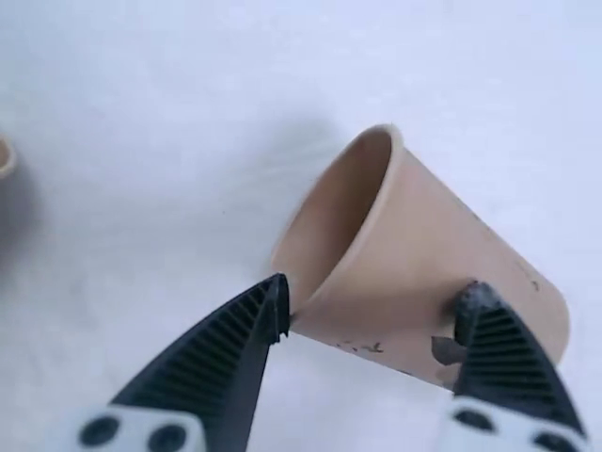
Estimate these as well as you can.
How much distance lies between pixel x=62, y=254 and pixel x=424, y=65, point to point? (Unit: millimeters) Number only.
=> 166
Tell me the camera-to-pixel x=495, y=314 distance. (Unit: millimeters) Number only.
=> 107
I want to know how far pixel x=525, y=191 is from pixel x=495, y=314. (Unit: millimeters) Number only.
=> 88
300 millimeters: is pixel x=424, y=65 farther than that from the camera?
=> nope
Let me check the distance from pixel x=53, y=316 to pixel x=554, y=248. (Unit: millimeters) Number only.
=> 219
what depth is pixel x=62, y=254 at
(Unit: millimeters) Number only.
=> 178
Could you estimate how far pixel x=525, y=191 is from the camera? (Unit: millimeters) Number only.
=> 176
